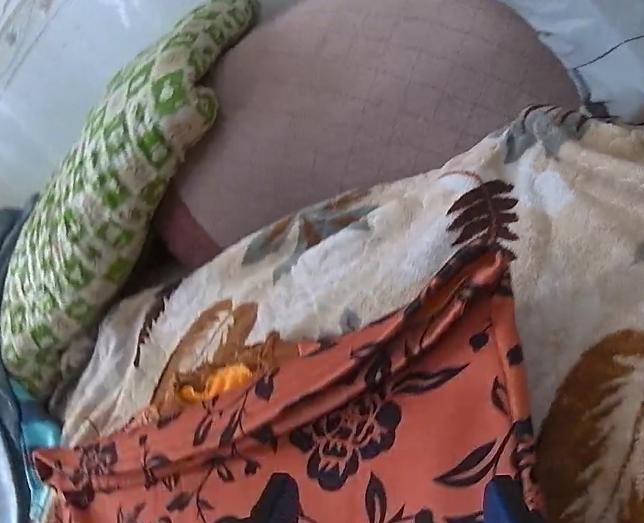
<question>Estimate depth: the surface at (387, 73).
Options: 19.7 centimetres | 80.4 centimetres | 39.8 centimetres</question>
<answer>39.8 centimetres</answer>
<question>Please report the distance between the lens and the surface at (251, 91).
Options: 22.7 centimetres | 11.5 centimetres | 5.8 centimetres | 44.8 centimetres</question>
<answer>44.8 centimetres</answer>
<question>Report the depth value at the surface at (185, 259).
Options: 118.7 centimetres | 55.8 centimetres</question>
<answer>55.8 centimetres</answer>
